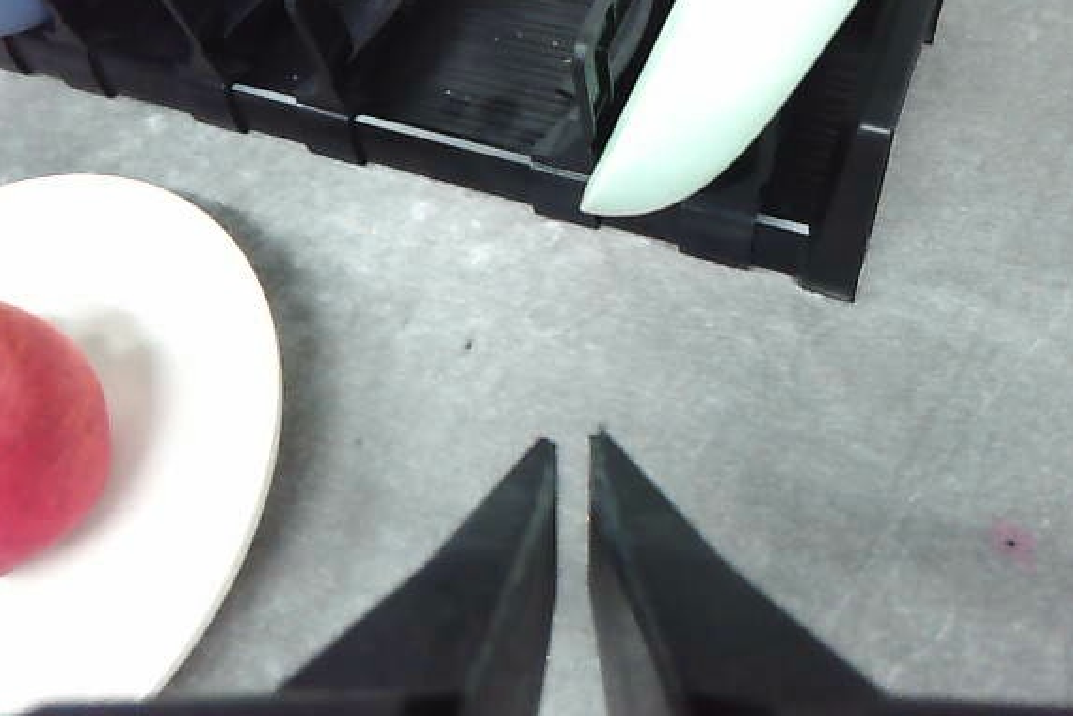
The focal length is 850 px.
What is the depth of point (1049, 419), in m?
0.229
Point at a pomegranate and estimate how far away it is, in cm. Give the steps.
Location: (31, 413)
Endpoints: (32, 315), (32, 556)
Apparent size = 556 - 315 = 241 px
Real size: about 6.5 cm
Distance from the camera = focal length * real size / apparent size = 850 * 6.5 / 241 = 22.9 cm
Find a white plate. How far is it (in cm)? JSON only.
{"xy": [106, 255], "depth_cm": 30.4}
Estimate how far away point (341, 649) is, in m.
0.073
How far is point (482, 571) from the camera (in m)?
0.086
